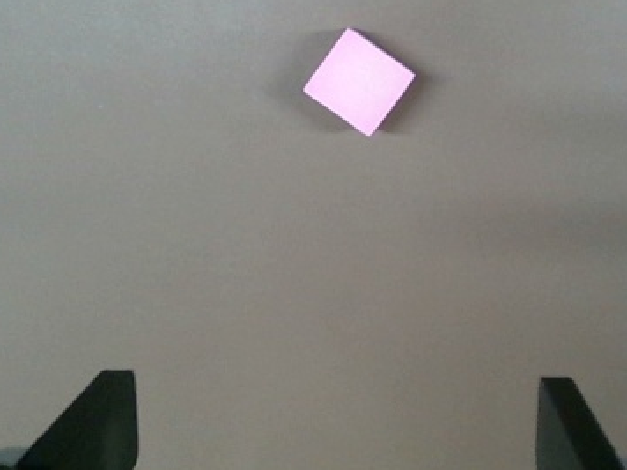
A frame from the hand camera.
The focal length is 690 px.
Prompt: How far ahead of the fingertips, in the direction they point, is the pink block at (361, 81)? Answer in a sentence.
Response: Along the gripper's pointing direction, the pink block at (361, 81) lies ahead of the fingertips by 0.369 metres.

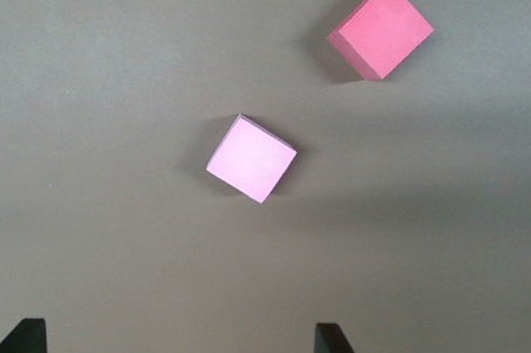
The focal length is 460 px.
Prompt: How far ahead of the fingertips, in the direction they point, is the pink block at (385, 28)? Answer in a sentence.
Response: Along the gripper's pointing direction, the pink block at (385, 28) lies ahead of the fingertips by 0.253 metres.

